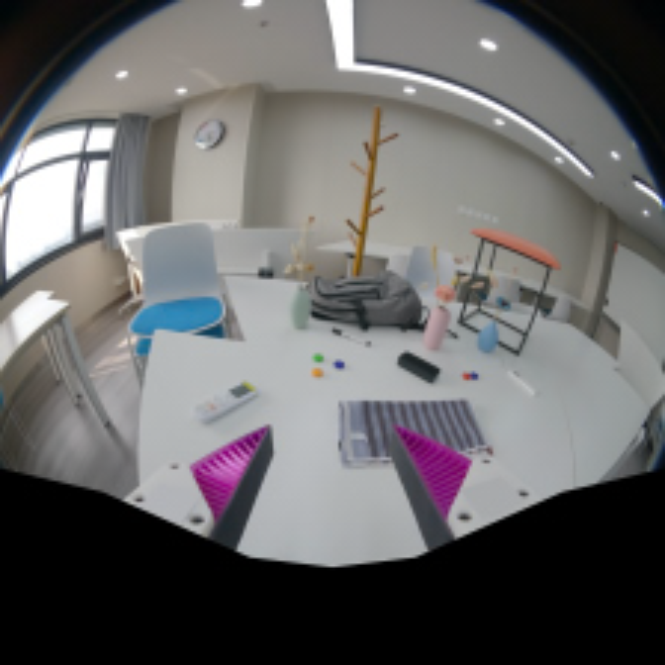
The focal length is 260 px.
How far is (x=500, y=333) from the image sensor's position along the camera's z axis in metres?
1.087

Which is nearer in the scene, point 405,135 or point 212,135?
point 212,135

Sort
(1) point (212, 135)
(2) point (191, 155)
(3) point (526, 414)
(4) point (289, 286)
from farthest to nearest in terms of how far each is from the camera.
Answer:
(2) point (191, 155)
(1) point (212, 135)
(4) point (289, 286)
(3) point (526, 414)

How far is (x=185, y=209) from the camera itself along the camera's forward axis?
7.651 ft

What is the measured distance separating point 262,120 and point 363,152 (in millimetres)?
1251

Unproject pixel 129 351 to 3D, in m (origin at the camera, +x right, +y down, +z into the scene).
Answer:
(-1.812, 0.180, 1.767)

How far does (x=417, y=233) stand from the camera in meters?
2.796

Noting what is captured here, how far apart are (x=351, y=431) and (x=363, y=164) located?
111.17 inches

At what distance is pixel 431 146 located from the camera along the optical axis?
224.3cm

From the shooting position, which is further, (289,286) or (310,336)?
(289,286)

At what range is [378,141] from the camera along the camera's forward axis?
44.21 inches

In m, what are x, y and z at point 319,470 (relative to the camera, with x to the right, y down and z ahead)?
(-0.026, 0.257, 0.432)

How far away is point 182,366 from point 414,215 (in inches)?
112.49

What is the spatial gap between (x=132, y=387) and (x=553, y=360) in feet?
8.585

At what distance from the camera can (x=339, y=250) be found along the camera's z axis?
2.404 m

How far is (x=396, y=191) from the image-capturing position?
257.2cm

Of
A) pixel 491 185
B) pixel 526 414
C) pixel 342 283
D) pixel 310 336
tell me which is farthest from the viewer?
pixel 491 185

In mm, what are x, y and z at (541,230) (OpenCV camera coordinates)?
(2964, -1440, 2530)

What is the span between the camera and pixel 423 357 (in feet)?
2.740

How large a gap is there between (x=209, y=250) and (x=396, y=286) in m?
0.909

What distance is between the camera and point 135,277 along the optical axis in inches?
88.51

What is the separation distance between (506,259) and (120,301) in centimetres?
523.4

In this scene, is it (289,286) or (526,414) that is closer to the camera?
(526,414)
